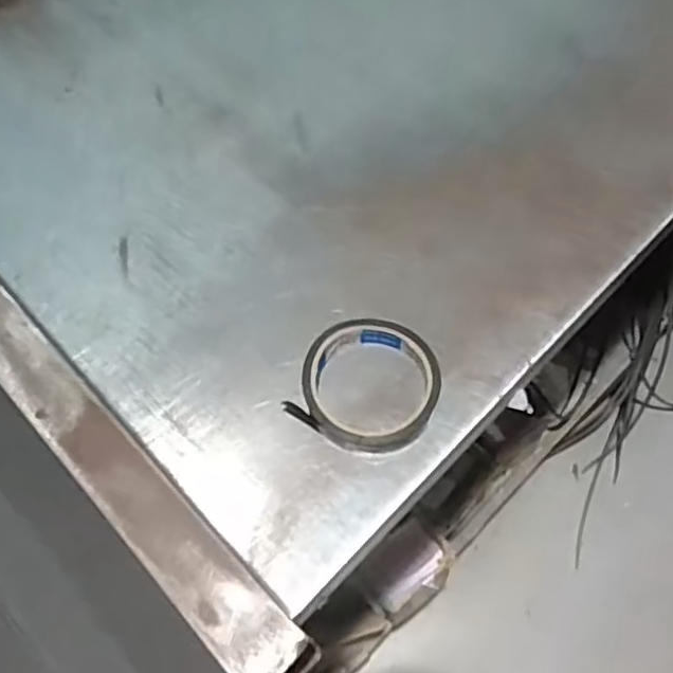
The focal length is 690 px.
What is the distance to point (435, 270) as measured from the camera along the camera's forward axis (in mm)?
521

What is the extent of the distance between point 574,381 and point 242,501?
0.88 meters

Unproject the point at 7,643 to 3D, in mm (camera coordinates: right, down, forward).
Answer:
(-165, 155, 351)

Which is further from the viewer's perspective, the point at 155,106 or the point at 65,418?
the point at 155,106

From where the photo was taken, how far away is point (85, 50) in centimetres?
65.4

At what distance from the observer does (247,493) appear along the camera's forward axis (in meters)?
0.45

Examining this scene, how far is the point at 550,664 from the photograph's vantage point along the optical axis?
3.756 ft

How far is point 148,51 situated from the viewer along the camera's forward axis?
65.1 cm

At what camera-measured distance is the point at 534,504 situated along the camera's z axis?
4.003ft

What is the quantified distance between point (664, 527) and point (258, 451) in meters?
1.02

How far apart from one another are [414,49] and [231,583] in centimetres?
48.8

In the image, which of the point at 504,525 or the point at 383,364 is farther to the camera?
the point at 504,525

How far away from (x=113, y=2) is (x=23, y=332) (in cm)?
41.1

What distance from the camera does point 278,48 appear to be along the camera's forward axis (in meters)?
0.64

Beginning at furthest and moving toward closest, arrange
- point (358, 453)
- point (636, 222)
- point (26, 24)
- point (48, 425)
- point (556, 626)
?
1. point (556, 626)
2. point (26, 24)
3. point (636, 222)
4. point (358, 453)
5. point (48, 425)

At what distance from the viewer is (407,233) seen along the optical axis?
1.767ft

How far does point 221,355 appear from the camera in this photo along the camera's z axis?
0.50 meters

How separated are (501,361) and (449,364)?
3.7 centimetres

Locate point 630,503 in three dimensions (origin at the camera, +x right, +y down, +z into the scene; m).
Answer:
(0.533, 0.302, 1.228)

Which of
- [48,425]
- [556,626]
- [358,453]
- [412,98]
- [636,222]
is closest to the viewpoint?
[48,425]

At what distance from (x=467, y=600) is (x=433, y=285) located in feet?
2.68

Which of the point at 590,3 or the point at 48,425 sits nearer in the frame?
the point at 48,425

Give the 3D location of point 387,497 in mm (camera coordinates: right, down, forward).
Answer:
(33, 105, 444)
